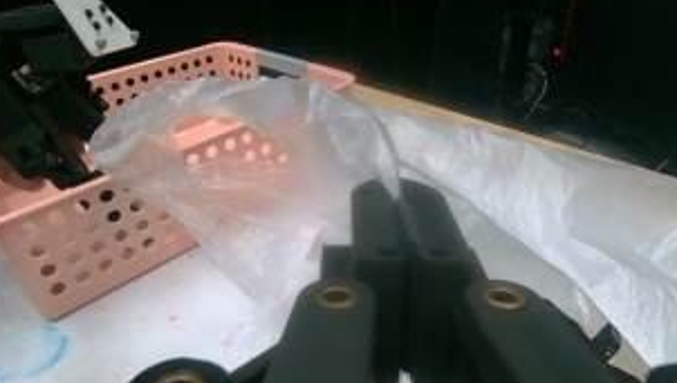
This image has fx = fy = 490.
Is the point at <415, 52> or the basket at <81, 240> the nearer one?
The basket at <81, 240> sits closer.
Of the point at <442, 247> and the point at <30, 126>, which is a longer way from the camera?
I'd go with the point at <30, 126>.
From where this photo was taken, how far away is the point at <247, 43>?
I'd say 1460mm.
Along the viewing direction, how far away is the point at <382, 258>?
It's 79mm away.
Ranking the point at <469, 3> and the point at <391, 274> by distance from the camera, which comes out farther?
My answer is the point at <469, 3>.
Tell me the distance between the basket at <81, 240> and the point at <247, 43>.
I get 1256mm.
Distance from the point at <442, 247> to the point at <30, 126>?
About 271mm apart.
